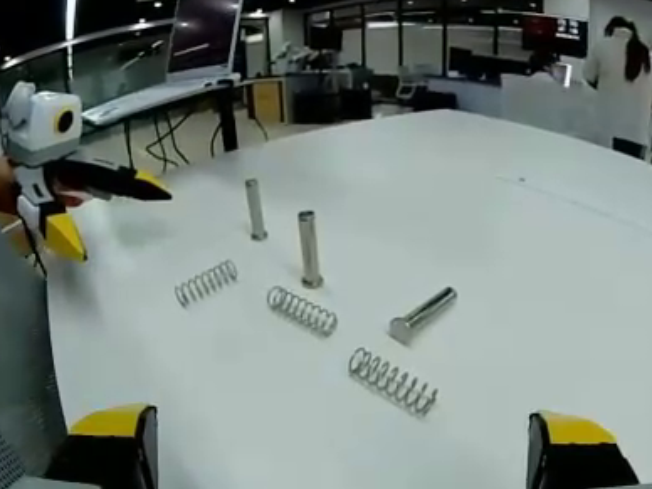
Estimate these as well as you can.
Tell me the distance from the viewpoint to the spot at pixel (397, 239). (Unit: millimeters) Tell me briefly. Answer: About 330 millimetres.
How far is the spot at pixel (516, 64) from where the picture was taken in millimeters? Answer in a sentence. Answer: It's roughly 3756 millimetres from the lens.
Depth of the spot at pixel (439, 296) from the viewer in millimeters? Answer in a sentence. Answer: I'd say 236 millimetres.
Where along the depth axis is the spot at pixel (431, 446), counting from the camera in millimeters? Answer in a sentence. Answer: It's about 147 millimetres away.
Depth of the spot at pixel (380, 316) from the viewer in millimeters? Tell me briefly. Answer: 237 millimetres from the camera.
